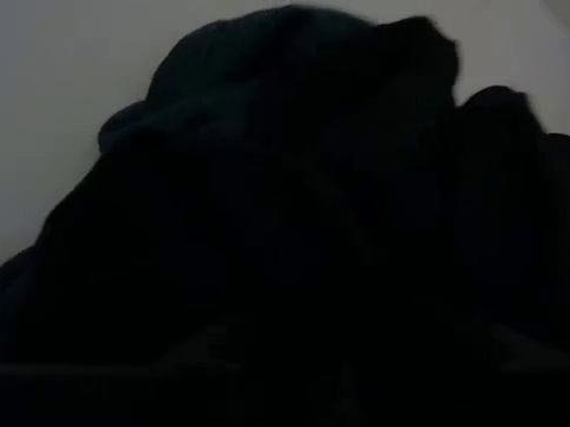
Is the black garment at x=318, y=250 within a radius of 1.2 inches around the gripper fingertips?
Yes
